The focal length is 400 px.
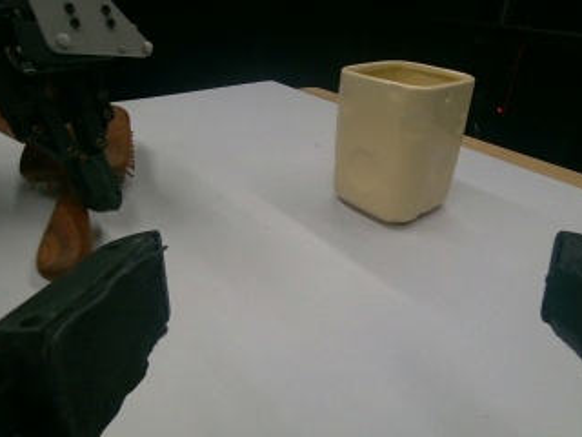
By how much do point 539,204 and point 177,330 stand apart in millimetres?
323

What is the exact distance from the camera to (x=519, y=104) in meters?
1.727

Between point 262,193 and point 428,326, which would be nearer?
point 428,326

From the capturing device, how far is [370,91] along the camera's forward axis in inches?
10.71

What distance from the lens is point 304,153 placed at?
0.440 m

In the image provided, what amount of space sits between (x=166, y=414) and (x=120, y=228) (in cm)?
16.8

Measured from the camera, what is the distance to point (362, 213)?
330mm

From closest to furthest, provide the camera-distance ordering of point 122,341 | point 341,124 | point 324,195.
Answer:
point 122,341 → point 341,124 → point 324,195

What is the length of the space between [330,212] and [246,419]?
0.189 m

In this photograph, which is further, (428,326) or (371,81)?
(371,81)

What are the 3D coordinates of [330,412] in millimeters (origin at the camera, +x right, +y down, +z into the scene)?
(18, 88, 179)

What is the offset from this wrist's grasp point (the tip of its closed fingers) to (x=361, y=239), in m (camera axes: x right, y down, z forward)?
(0.036, 0.009, 0.186)

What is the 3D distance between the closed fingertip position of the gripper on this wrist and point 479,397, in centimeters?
12.9

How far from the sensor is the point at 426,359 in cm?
20.2

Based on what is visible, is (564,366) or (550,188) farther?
(550,188)

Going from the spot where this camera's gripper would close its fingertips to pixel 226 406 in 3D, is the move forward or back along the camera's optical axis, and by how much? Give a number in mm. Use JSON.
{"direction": "forward", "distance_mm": 72}

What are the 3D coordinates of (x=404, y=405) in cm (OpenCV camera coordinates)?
(5.3, 8.7, 18.1)

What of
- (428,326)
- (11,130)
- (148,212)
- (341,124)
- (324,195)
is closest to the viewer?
(428,326)

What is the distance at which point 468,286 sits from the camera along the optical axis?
0.823 ft

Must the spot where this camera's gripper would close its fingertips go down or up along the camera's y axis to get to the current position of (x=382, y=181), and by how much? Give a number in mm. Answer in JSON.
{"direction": "up", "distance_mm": 34}

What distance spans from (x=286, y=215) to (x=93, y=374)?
264mm

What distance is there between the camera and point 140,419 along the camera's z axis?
0.586 ft

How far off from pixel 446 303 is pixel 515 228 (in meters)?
0.123

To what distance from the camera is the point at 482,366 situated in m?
0.198

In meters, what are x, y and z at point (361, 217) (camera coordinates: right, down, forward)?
(0.059, -0.001, 0.325)

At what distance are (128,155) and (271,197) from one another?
0.433 feet

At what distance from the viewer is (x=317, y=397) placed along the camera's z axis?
0.607 feet
